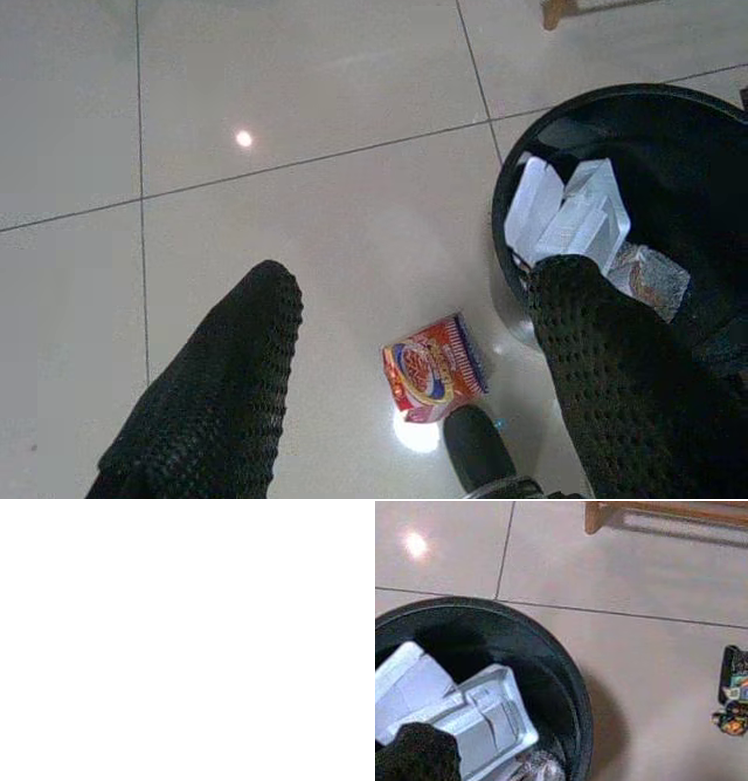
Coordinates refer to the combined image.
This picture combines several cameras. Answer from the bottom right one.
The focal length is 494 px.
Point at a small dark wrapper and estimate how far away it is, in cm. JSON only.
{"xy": [736, 689], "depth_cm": 66.7}
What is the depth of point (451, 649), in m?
0.51
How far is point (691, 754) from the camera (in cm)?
65.6
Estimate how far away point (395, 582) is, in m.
0.72
